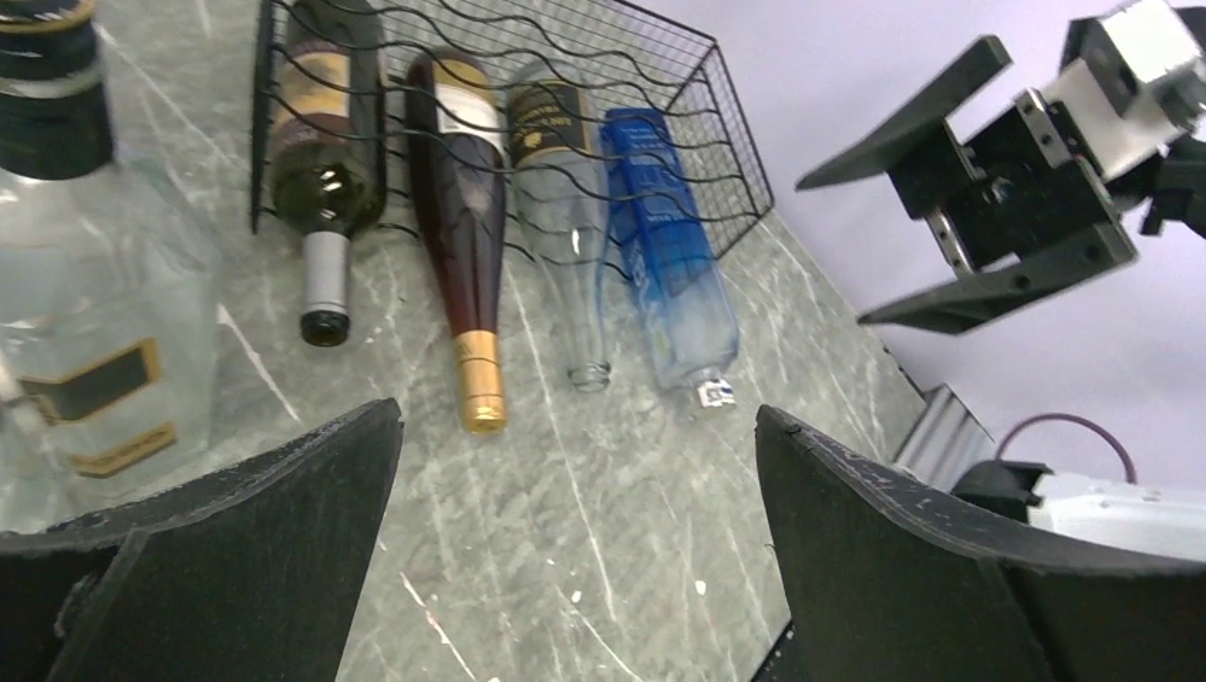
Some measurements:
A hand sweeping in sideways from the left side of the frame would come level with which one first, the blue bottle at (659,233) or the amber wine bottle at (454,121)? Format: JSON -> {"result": "the amber wine bottle"}
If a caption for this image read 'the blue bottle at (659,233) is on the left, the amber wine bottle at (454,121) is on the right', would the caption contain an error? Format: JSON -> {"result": "yes"}
